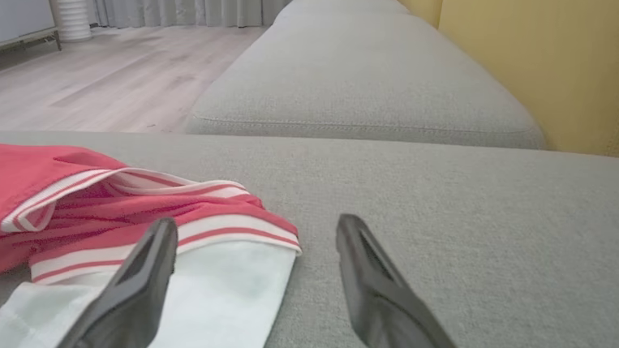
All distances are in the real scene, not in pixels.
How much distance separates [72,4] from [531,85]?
10.816 feet

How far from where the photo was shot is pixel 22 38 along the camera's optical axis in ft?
7.750

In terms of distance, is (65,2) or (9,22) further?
(65,2)

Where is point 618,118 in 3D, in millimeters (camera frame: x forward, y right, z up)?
(555, 386, 68)

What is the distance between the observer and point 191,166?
0.352 metres

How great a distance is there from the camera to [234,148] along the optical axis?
401 millimetres

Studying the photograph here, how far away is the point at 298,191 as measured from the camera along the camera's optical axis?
318 mm

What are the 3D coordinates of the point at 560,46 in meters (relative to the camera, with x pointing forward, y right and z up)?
(0.663, 0.376, 0.191)

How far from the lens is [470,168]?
1.268 ft

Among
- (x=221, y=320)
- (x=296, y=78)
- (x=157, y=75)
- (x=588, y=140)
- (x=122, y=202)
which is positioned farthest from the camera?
(x=157, y=75)

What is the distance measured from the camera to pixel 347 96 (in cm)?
64.3

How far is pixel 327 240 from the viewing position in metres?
0.264

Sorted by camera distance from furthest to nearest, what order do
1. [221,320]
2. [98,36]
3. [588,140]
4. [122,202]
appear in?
1. [98,36]
2. [588,140]
3. [122,202]
4. [221,320]

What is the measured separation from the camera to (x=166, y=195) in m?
0.241

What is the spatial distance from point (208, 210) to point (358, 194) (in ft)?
0.430

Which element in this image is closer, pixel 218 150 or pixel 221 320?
pixel 221 320

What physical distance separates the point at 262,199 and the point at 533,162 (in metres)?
0.270

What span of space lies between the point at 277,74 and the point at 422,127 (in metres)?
0.274

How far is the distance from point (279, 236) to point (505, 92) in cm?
61.0

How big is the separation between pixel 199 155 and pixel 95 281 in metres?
0.186

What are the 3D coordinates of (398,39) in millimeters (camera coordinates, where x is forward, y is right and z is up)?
(1004, 207, 318)

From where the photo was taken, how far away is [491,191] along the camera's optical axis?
34.2 cm

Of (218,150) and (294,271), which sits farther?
(218,150)
